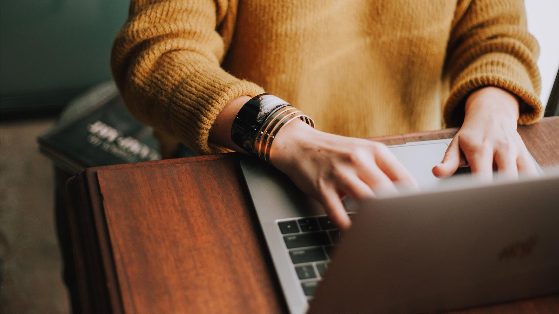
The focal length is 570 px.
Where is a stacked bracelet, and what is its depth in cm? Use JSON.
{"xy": [263, 123], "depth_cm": 53.5}
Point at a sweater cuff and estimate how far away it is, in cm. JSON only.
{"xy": [497, 78], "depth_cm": 62.9}
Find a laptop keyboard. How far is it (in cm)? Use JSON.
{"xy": [310, 247], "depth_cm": 45.8}
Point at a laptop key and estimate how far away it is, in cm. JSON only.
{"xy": [307, 240], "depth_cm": 46.3}
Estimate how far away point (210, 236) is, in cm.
46.3
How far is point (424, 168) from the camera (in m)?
0.543
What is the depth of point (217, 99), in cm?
55.0
